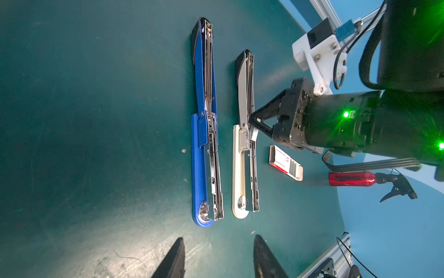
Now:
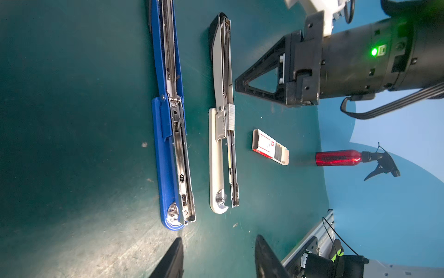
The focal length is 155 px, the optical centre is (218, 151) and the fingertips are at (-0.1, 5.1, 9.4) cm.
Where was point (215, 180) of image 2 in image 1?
[237, 187]
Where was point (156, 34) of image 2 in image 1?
[199, 66]
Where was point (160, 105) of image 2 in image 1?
[198, 120]
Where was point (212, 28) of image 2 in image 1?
[238, 60]
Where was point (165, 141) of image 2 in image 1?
[200, 148]
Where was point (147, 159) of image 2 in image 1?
[185, 163]
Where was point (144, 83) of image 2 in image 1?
[186, 102]
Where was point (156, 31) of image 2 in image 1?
[199, 64]
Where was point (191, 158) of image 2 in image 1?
[220, 164]
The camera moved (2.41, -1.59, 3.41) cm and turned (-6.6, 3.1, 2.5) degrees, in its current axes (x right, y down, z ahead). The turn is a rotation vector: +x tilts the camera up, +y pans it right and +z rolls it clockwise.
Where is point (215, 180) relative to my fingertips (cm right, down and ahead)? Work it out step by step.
In image 1: (237, 187)
Lens distortion: small
Without the rotation = (237, 187) rotated by (6.6, -3.1, -2.5) degrees = (229, 168)
Shift in x = 229 − 215 = 14 px
Pixels from centre = 229 − 218 = 11 px
Depth = (focal length × move right − pixels from centre × move ahead) / shift = (155 × 2.41 − 11 × 3.41) / 14 = (373.55 − 37.51) / 14 = 336.04 / 14 = 24.0 cm
Right of the camera ≈ -0.4 cm
Down from the camera ≈ 4.1 cm
From the fingertips = (right, down, depth) − fingertips = (-0.4, 4.1, 24.0) − (-0.1, 5.1, 9.4) = (-0.3, -1.0, 14.6) cm
Would closing now pinch that exact spot? no
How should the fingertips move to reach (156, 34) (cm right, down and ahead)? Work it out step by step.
In image 1: (199, 66)
Lens distortion: small
Without the rotation = (199, 66) rotated by (6.6, -3.1, -2.5) degrees = (184, 41)
Shift in x = 184 − 156 = 28 px
Pixels from centre = 184 − 218 = -34 px
Depth = (focal length × move right − pixels from centre × move ahead) / shift = (155 × 2.41 − (-34) × 3.41) / 28 = (373.55 − (-115.94)) / 28 = 489.49 / 28 = 17.5 cm
Right of the camera ≈ -7.0 cm
Down from the camera ≈ -12.4 cm
From the fingertips = (right, down, depth) − fingertips = (-7.0, -12.4, 17.5) − (-0.1, 5.1, 9.4) = (-6.9, -17.5, 8.1) cm
Would closing now pinch that exact spot? no
